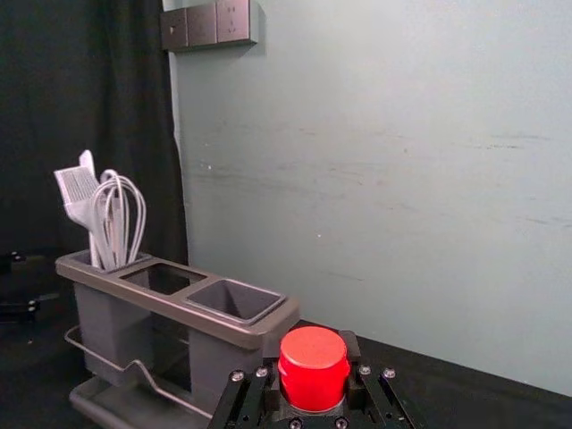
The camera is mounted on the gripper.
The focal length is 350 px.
Does point [256, 289] appear closer to the camera than point [213, 231] in this picture?
=> Yes
Looking at this photo, is point [79, 287] or point [241, 77] farther from where the picture was taken?
=> point [241, 77]
Need depth of point [93, 187] from the camera. [millimeters] Roughly is fine. Digits only.
=> 326
Looking at this photo, is point [258, 336] or point [554, 272] farther from where the picture was taken?
=> point [554, 272]
